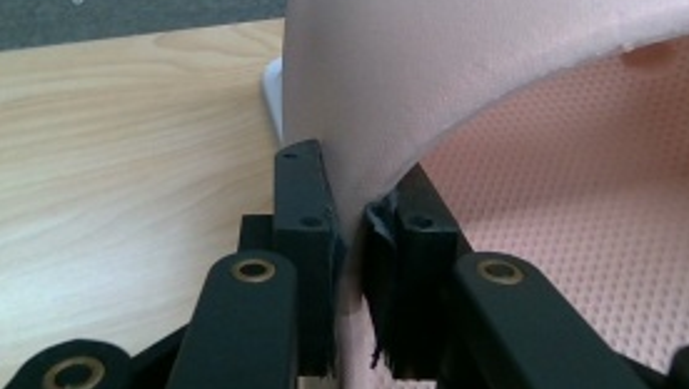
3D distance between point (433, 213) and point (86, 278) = 11 inches
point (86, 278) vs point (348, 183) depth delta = 8 inches
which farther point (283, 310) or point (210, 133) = point (210, 133)
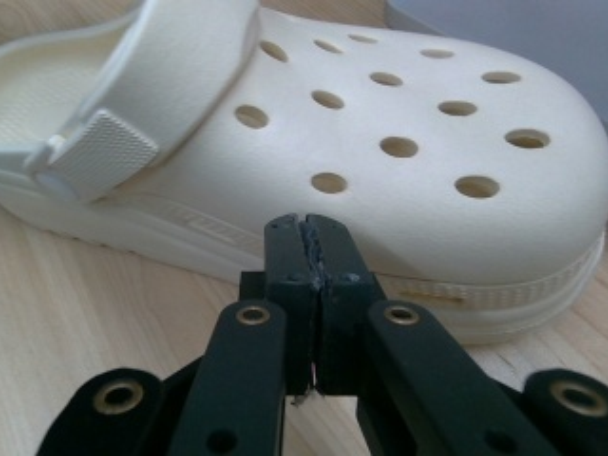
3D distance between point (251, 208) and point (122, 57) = 2 inches
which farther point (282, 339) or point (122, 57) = point (122, 57)
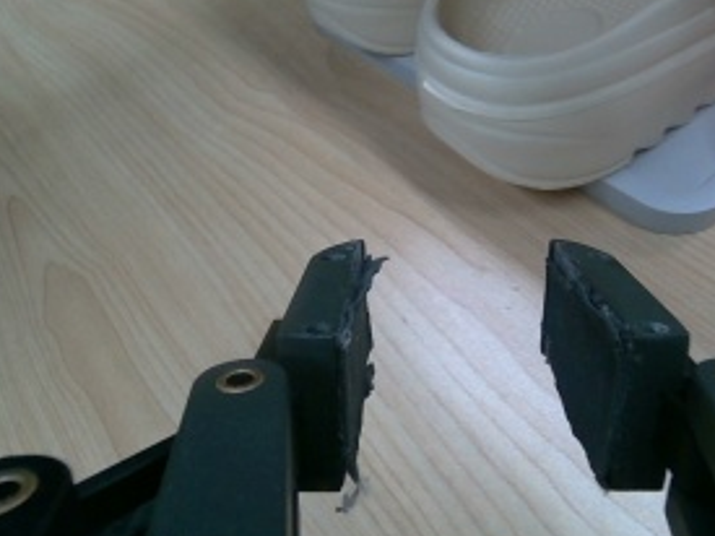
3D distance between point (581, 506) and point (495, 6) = 7 inches
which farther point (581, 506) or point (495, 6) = point (495, 6)
